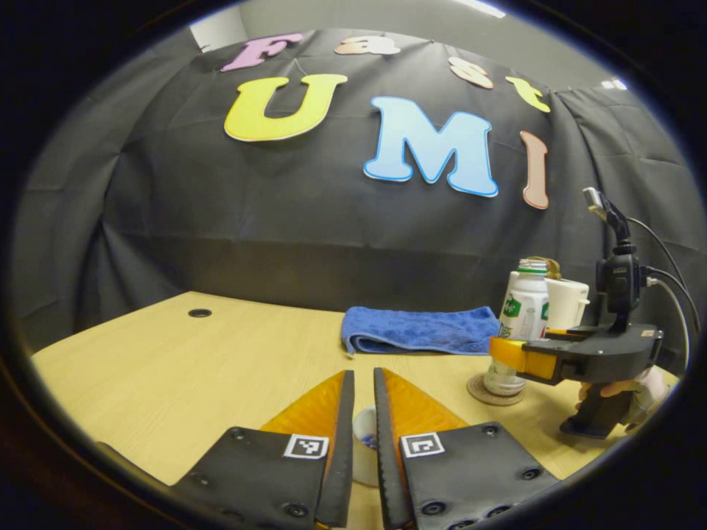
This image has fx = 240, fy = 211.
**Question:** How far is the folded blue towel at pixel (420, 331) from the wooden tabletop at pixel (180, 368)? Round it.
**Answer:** About 43 centimeters

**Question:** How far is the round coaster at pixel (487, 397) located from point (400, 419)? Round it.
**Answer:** About 26 centimeters

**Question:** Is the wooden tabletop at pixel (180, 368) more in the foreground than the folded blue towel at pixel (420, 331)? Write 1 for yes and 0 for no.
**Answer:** 1

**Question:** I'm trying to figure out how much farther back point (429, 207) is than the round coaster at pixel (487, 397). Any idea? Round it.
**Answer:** About 36 centimeters

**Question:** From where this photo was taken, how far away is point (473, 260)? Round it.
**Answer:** About 63 centimeters

